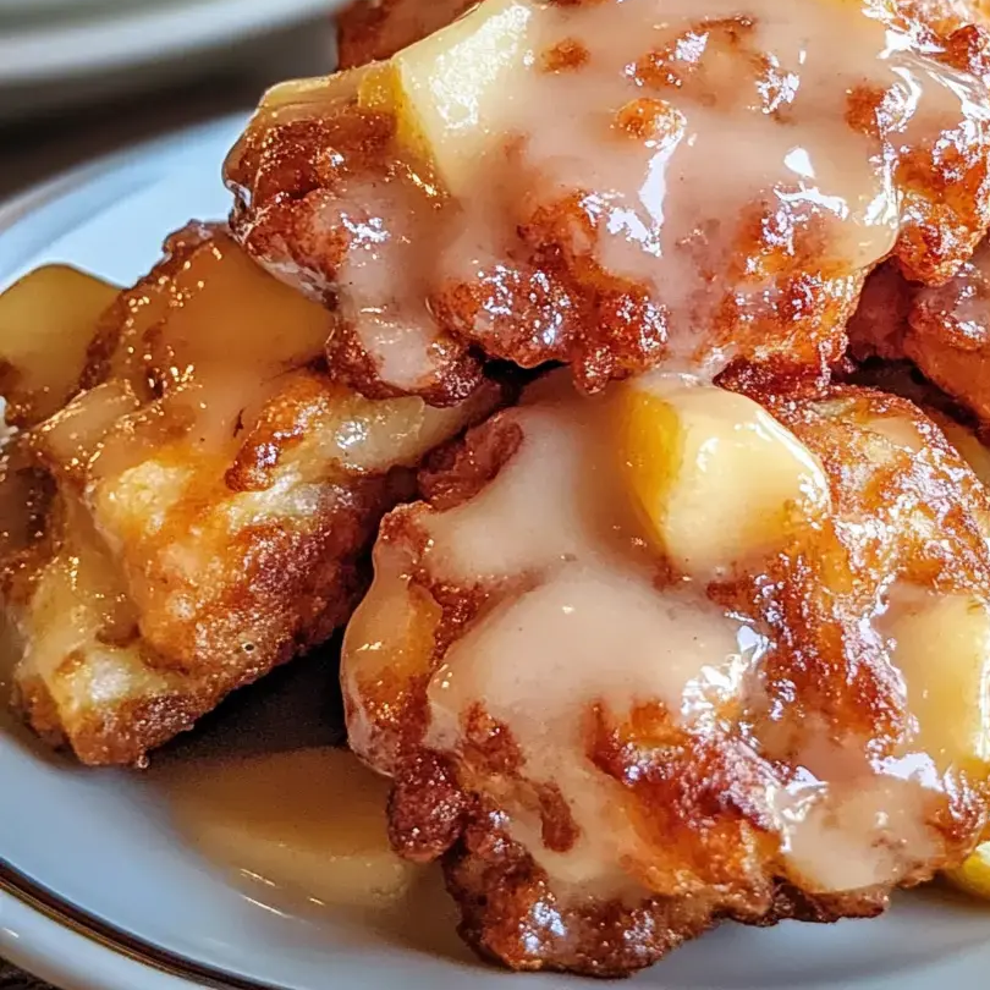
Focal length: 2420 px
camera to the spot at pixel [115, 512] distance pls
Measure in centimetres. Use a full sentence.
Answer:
The distance between the lens and the spot at pixel [115, 512] is 29 cm.
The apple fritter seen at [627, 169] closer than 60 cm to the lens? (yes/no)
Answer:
Yes.
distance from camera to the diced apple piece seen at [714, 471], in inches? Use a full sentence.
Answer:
The camera sees the diced apple piece seen at [714, 471] at a depth of 11 in.
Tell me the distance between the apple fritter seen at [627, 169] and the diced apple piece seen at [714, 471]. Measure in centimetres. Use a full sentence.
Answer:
In the real scene, the apple fritter seen at [627, 169] and the diced apple piece seen at [714, 471] are separated by 4 cm, point to point.
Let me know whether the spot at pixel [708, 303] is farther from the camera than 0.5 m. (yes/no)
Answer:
No.
